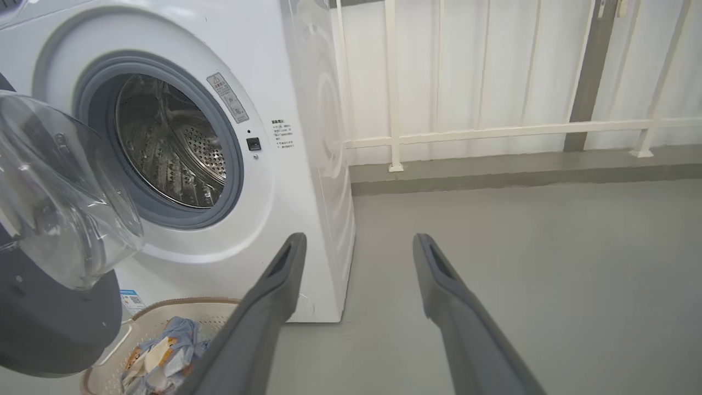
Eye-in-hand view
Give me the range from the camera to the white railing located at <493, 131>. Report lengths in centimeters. Roughly 113.1 centimeters
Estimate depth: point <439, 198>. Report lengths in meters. Roughly 1.141 meters
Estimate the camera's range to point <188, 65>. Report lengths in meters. Roughly 0.413 meters
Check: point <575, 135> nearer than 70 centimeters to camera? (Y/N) N
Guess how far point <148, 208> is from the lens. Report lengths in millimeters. Roughly 557 millimeters
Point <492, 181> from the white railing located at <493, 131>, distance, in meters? Roughly 0.210 meters
